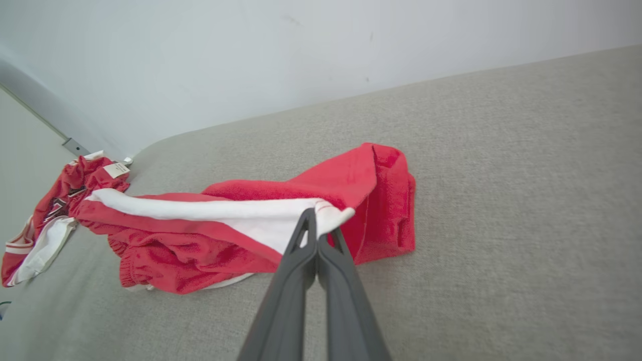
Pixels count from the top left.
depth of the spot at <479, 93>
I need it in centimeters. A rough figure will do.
~27 centimeters.
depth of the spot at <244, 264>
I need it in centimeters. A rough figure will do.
~19 centimeters.
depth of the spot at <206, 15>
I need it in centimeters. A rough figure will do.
~57 centimeters.
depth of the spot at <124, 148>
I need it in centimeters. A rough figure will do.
~108 centimeters.
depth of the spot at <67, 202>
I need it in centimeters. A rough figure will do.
~43 centimeters.
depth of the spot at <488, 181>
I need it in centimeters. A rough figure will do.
~19 centimeters.
